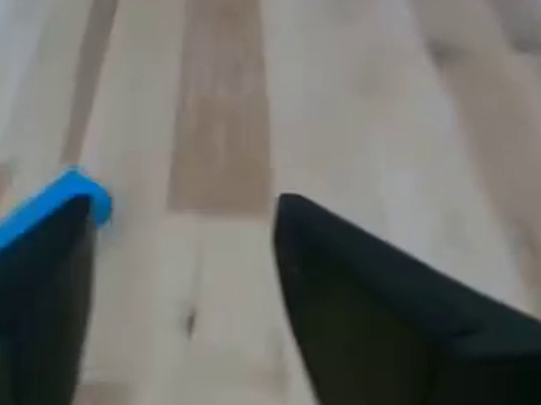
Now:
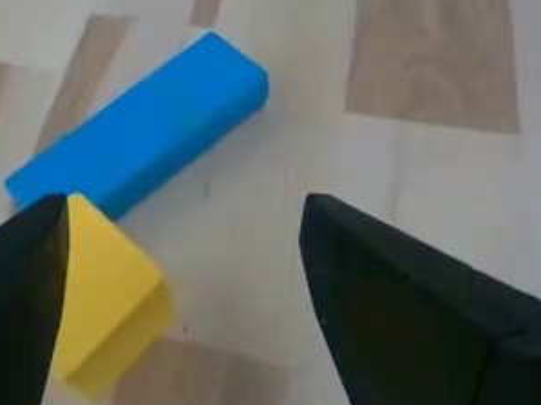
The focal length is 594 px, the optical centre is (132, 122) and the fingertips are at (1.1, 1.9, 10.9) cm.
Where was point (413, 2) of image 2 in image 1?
[209, 137]
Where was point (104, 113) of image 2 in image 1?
[1, 228]
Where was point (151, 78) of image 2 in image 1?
[35, 201]
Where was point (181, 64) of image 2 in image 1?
[55, 189]
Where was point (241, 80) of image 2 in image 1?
[93, 197]
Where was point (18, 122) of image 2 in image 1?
out of view
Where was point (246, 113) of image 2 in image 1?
[100, 221]
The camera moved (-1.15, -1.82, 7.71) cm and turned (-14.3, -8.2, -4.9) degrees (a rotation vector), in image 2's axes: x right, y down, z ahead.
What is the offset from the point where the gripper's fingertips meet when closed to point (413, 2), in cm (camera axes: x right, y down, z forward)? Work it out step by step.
In image 1: (209, 137)
Lens distortion: small
With the camera's turn undone = (209, 137) rotated by (14.3, 8.2, 4.9) degrees = (306, -5)
Parallax in x = 306 - 413 = -107 px
Pixels from centre = 306 - 132 = 174 px
Depth = (focal length × move right - pixels from centre × move ahead) / parallax = (594 × (-1.15) - 174 × 7.71) / (-107) = (-683.1 - 1341.54) / (-107) = -2024.64 / (-107) = 18.9 cm
Right of the camera = (x - centre x) × depth / focal length = (413 - 132) × 18.9 / 594 = 8.9 cm
Down from the camera = (y - centre y) × depth / focal length = (2 - 122) × 18.9 / 594 = -3.8 cm
Offset = (right, down, depth) - fingertips = (8.9, -3.8, 18.9) - (1.1, 1.9, 10.9) = (7.8, -5.7, 8.0) cm
If I closed now, would that point be between the fingertips? no
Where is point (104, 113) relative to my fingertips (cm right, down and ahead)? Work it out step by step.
In image 1: (1, 228)
Lens distortion: small
With the camera's turn undone = (1, 228) rotated by (14.3, 8.2, 4.9) degrees = (87, 70)
Parallax in y = 70 - 113 = -43 px
Pixels from centre = 70 - 122 = -52 px
Depth = (focal length × move down - pixels from centre × move ahead) / parallax = (594 × (-1.82) - (-52) × 7.71) / (-43) = (-1081.08 - (-400.92)) / (-43) = -680.16 / (-43) = 15.8 cm
Right of the camera = (x - centre x) × depth / focal length = (104 - 132) × 15.8 / 594 = -0.7 cm
Down from the camera = (y - centre y) × depth / focal length = (113 - 122) × 15.8 / 594 = -0.2 cm
Offset = (right, down, depth) - fingertips = (-0.7, -0.2, 15.8) - (1.1, 1.9, 10.9) = (-1.8, -2.1, 4.9) cm
If I closed now, would that point be between the fingertips? no
